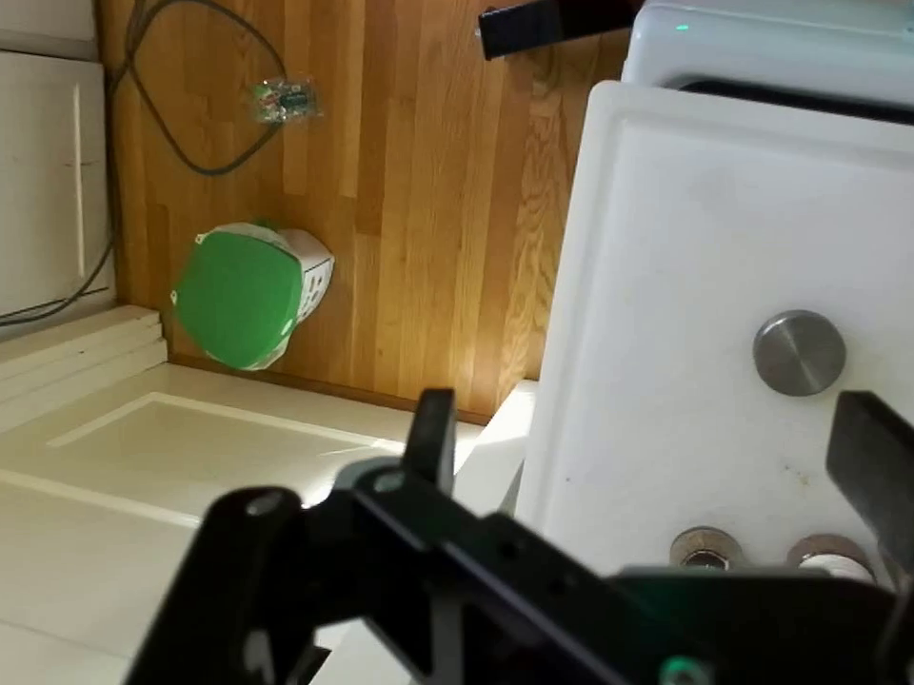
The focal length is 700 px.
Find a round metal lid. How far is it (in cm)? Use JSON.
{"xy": [801, 353], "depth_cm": 36.1}
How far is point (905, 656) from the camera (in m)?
0.07
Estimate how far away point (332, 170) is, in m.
1.45
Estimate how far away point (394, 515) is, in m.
0.11
